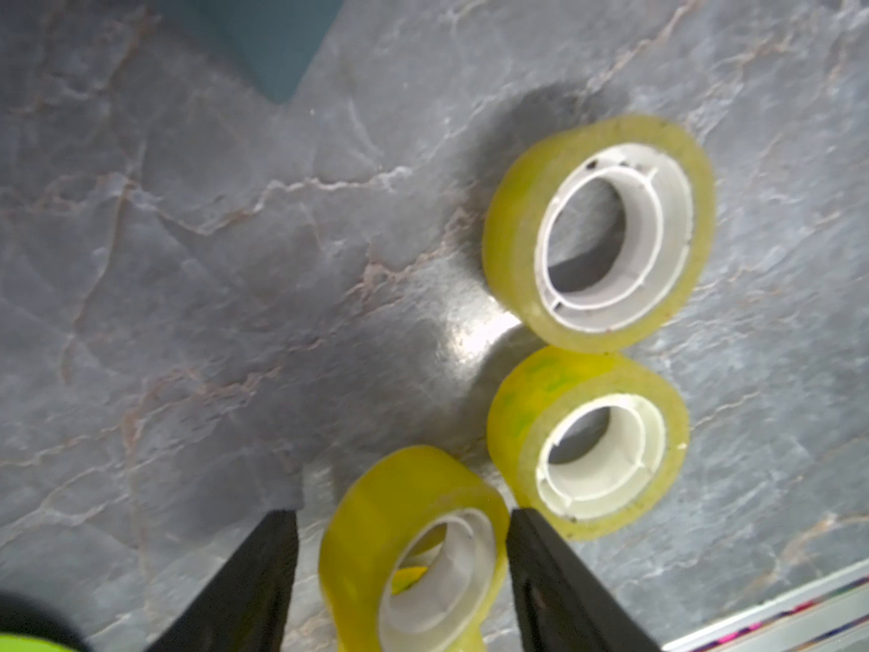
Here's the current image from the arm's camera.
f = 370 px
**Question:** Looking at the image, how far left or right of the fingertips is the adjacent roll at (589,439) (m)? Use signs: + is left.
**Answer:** -0.059

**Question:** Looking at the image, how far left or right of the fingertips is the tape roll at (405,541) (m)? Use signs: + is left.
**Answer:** -0.002

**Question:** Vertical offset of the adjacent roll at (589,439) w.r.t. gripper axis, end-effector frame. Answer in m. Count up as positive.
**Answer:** 0.008

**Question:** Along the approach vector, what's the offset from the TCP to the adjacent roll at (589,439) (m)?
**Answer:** 0.022

